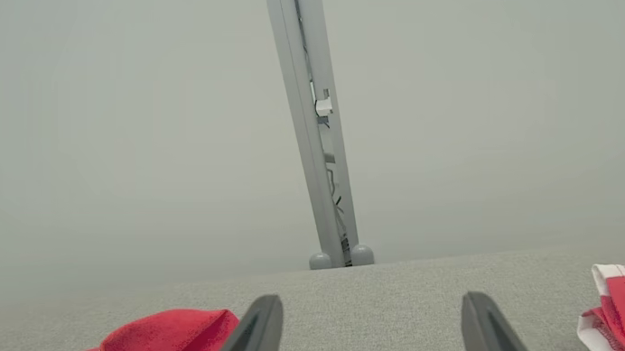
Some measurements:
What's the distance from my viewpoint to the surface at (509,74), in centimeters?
I'd estimate 64.7 centimeters.
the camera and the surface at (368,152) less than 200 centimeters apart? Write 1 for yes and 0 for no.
1
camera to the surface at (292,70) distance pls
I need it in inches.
27.1 inches.
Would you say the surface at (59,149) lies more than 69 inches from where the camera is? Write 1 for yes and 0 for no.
0
